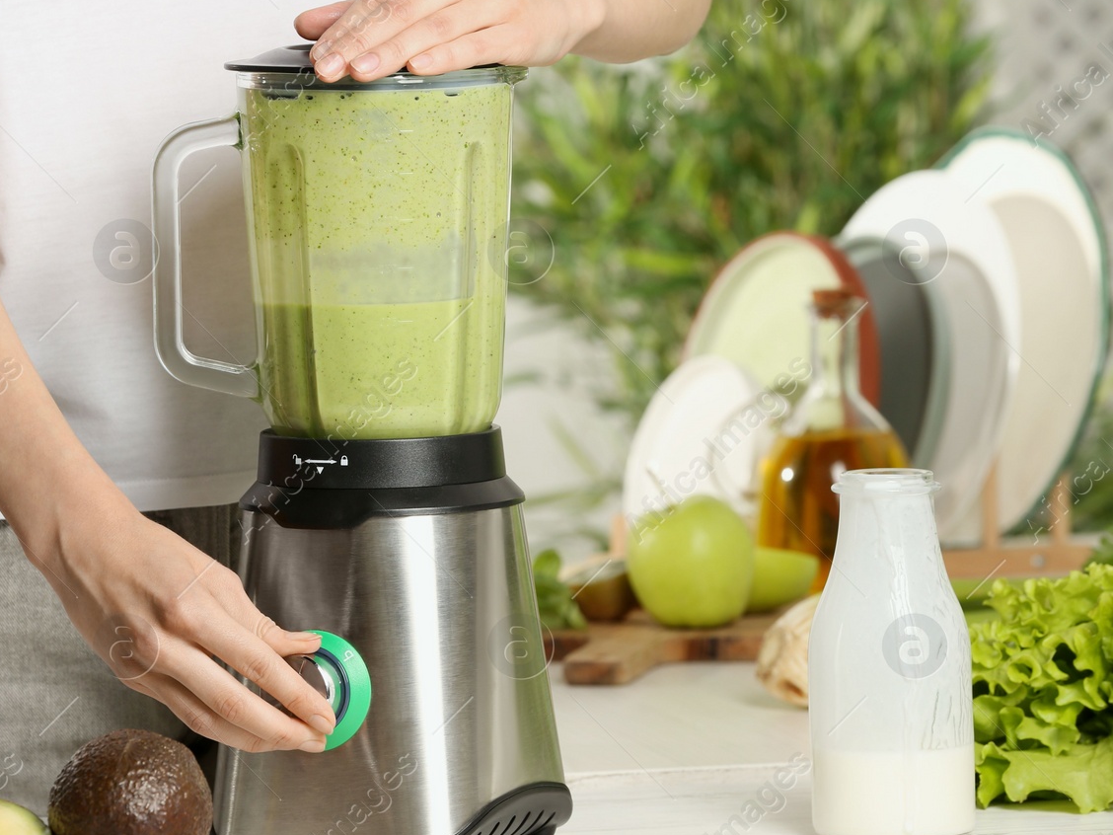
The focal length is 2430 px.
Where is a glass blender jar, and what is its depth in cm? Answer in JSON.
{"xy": [359, 247], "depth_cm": 110.8}
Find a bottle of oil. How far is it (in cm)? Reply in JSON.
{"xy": [823, 438], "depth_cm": 162.1}
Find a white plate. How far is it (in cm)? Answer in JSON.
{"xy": [957, 326], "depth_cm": 179.4}
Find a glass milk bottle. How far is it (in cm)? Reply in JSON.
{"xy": [889, 673], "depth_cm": 112.4}
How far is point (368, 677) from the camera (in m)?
1.092
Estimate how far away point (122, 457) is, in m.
1.293
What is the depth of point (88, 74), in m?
1.269
